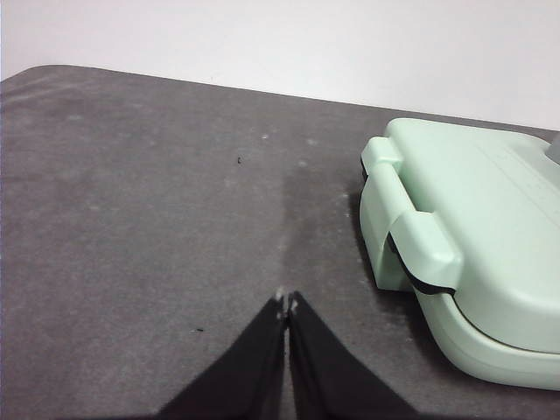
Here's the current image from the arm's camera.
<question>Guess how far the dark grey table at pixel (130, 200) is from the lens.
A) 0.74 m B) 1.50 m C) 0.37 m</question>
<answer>C) 0.37 m</answer>
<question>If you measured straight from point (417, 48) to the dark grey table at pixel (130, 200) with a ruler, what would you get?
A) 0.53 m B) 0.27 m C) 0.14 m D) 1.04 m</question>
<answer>A) 0.53 m</answer>
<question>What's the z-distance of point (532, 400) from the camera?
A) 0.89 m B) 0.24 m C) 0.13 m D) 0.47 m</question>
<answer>B) 0.24 m</answer>
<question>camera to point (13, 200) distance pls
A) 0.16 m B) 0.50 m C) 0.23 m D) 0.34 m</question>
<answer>D) 0.34 m</answer>
